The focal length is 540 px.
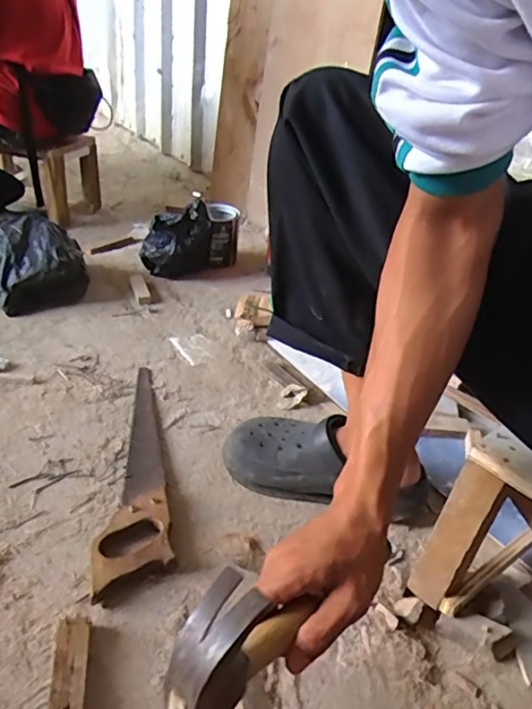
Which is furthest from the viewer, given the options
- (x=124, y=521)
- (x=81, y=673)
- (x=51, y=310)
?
(x=51, y=310)

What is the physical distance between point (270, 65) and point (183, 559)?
4.289 feet

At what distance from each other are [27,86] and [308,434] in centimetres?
119.4

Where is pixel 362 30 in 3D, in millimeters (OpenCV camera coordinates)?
(211, -710, 1188)

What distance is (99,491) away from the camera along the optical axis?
0.716 meters

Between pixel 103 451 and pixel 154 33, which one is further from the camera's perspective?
pixel 154 33

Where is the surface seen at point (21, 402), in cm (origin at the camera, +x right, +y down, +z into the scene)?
(-38.3, 7.5, 84.6)

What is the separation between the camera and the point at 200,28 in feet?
6.209

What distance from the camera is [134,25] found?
91.05 inches

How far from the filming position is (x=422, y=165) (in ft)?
1.261

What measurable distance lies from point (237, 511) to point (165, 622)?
0.167 m

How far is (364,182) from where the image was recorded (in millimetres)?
513

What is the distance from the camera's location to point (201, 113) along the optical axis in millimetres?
2044

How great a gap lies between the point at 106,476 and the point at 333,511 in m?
0.423

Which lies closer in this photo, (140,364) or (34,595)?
(34,595)

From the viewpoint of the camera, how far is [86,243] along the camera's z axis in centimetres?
152.8

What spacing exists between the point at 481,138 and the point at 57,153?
1396 millimetres

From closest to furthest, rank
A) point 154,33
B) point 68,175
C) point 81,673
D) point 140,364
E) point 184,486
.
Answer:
point 81,673 < point 184,486 < point 140,364 < point 68,175 < point 154,33

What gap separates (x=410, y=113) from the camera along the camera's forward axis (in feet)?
1.152

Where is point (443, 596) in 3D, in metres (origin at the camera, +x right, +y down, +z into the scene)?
(0.191, 0.260, 0.581)

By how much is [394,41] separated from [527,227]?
20.5 centimetres

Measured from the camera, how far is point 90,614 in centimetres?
57.0

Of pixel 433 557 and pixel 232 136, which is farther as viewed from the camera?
pixel 232 136
